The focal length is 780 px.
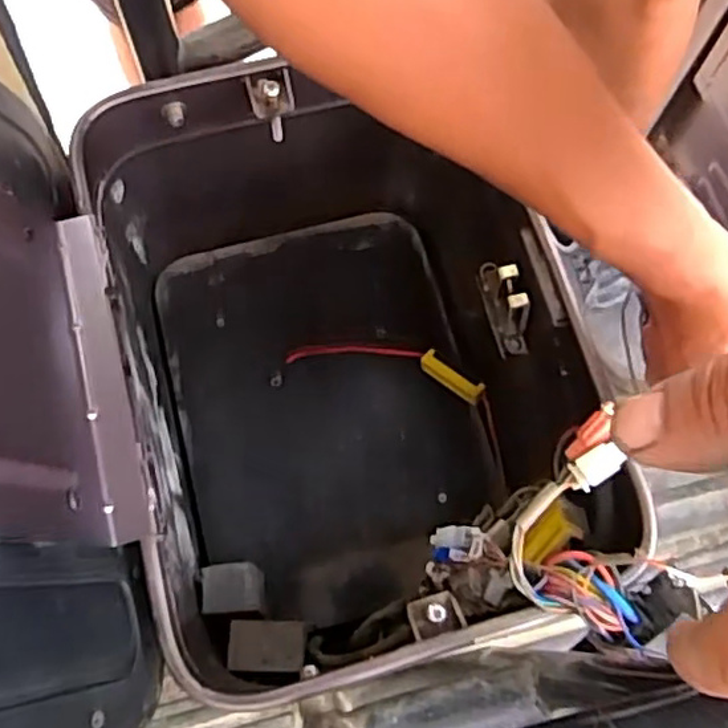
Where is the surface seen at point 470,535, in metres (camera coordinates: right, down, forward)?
(0.070, 0.114, 0.524)

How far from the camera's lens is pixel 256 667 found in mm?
575

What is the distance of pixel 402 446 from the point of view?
2.287ft

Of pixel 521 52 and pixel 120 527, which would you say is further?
pixel 120 527

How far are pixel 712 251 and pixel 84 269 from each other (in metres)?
0.352

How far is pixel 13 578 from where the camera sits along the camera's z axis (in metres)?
0.357

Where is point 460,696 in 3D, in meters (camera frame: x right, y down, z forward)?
(0.049, 0.170, 0.402)

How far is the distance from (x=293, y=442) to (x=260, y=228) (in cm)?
20.9

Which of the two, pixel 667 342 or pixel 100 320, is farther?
pixel 100 320

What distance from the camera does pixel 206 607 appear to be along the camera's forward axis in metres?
0.588

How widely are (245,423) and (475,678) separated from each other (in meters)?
0.356

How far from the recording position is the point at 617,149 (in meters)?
0.339

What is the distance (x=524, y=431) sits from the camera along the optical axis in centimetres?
64.5

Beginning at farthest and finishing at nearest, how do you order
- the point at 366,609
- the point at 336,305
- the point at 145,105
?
the point at 336,305
the point at 366,609
the point at 145,105

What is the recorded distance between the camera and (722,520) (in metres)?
0.747

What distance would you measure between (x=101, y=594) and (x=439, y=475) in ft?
1.136

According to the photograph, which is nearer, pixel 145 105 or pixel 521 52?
pixel 521 52

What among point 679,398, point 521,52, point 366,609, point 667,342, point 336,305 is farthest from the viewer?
point 336,305

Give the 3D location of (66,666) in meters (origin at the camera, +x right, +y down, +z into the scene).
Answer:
(-0.141, 0.143, 0.368)

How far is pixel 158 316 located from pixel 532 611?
1.495ft

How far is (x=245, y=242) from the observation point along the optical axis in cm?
74.9

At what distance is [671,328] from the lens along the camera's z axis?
0.405 meters

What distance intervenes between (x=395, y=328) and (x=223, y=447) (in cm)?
19.2
